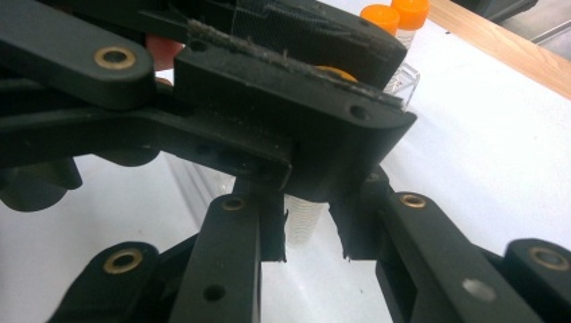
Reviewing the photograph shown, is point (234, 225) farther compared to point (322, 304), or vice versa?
point (322, 304)

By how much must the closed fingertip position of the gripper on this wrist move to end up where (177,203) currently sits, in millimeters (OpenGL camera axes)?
(-91, -26, -111)

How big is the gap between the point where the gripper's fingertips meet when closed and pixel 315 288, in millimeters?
108

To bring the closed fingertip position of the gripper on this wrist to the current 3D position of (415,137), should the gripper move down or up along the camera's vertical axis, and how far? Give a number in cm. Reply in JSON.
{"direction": "up", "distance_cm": 2.7}

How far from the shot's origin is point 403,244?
7.3cm

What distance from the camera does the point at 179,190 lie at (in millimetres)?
230

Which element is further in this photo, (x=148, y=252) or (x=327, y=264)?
(x=327, y=264)

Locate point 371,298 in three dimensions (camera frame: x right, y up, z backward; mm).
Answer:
(54, -87, -185)

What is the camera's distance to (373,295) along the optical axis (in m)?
0.186

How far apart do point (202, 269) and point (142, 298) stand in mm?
14

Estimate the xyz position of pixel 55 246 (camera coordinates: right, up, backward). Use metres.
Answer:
(-0.160, -0.060, -0.202)

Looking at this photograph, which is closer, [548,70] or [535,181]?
[535,181]

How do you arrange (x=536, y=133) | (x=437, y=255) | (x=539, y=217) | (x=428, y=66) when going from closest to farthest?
(x=437, y=255) → (x=539, y=217) → (x=536, y=133) → (x=428, y=66)

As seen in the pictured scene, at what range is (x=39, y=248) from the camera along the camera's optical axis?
0.202 meters

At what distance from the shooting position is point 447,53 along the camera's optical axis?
328mm

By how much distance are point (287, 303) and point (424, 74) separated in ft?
0.867

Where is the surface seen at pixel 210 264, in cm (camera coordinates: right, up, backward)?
(-1.6, -2.3, -6.4)

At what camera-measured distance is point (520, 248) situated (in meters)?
0.069

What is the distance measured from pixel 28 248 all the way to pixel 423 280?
25.2 cm

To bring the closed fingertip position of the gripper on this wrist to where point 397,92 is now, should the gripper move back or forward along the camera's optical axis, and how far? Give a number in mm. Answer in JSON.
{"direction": "forward", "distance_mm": 92}

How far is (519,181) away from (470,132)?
0.055m

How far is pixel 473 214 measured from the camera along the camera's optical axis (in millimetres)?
217

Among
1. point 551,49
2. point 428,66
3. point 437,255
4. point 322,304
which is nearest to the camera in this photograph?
point 437,255

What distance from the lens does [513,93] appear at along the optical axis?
0.951ft

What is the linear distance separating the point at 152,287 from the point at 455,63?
0.358 metres

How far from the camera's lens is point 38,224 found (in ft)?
0.696

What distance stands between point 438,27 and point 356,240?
366 millimetres
